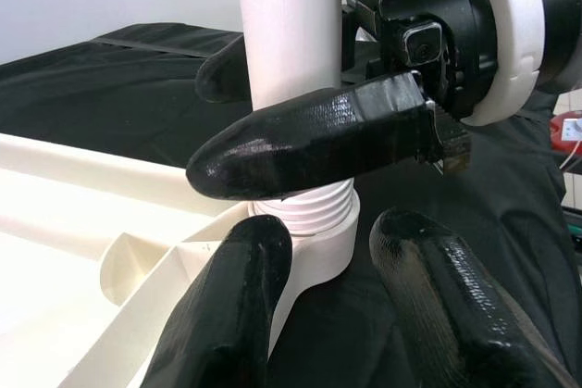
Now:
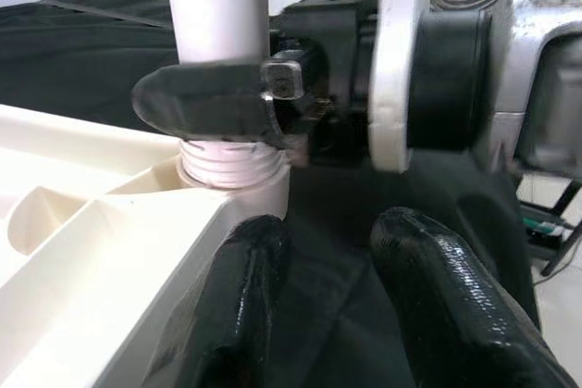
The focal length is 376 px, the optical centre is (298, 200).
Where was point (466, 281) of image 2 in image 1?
on the gripper
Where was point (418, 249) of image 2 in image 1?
on the gripper
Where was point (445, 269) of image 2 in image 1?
on the gripper
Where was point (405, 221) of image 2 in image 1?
on the gripper
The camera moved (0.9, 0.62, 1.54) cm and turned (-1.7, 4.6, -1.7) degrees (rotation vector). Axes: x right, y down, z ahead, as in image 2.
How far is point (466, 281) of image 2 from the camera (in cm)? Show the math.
In image 1: it moves with the camera, so can't triangulate
Depth by eye ≈ 6.3 cm
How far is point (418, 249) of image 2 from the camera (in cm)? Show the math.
In image 1: it moves with the camera, so can't triangulate
Depth by eye ≈ 7.3 cm
